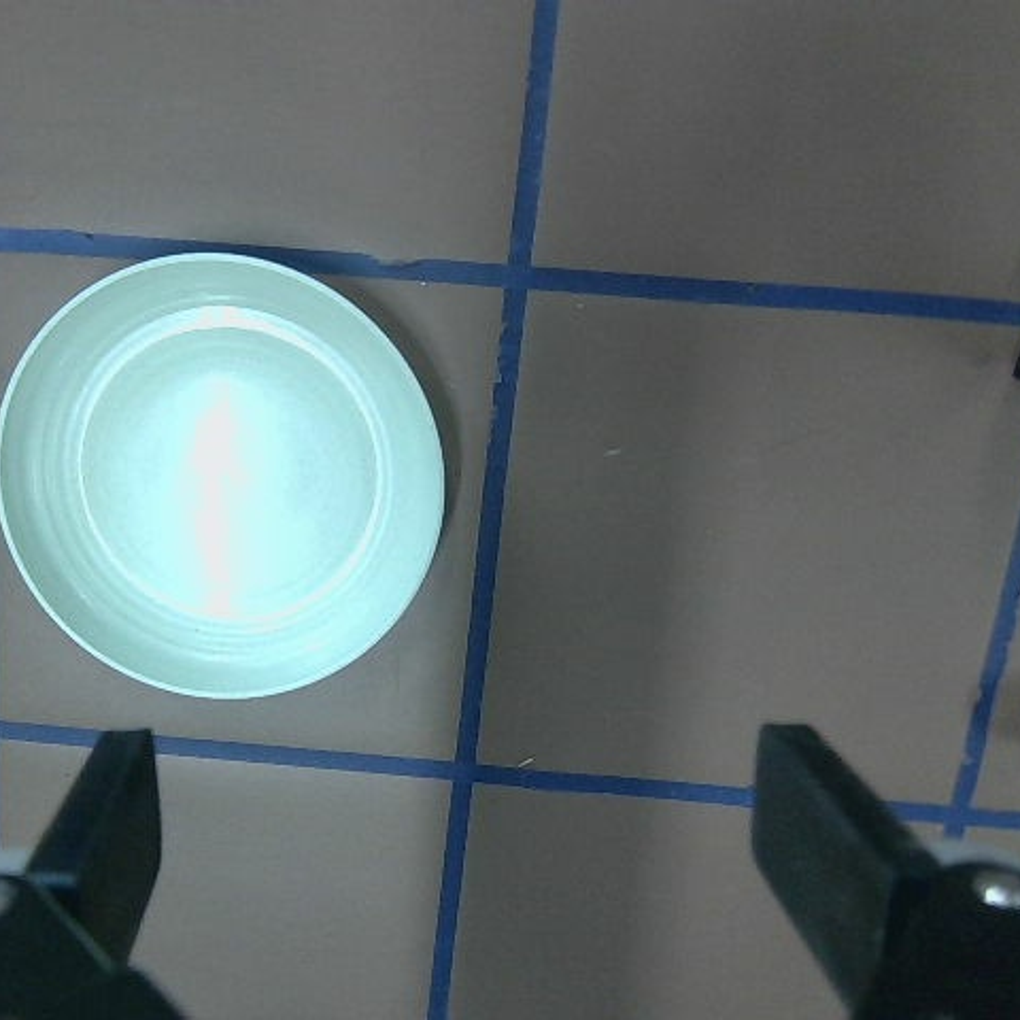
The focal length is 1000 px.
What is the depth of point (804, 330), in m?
0.430
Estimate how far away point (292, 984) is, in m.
0.522
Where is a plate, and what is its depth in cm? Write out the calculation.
Pixel: (222, 479)
Edge pixels: (55, 313), (380, 638)
Size in pixels = sqrt((380 - 55)^2 + (638 - 313)^2) = 460 px
Physical size ≈ 19.9 cm
Distance = focal length * physical size / size in pixels = 1000 * 19.9 / 460 = 43.3 cm
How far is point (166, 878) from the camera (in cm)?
51.1
